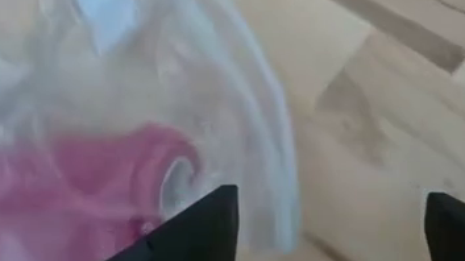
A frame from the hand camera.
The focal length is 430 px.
* **hand move to the pink roll:** left by 114 mm / down by 30 mm / forward by 47 mm
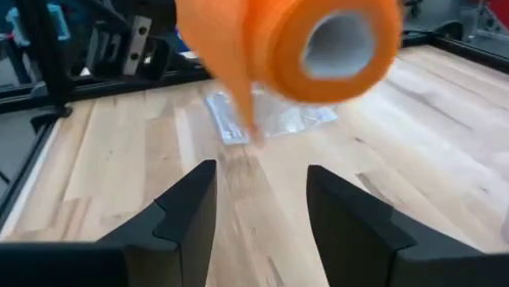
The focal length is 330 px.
* **hand move to the roll:** right by 2 mm / up by 53 mm / back by 18 mm
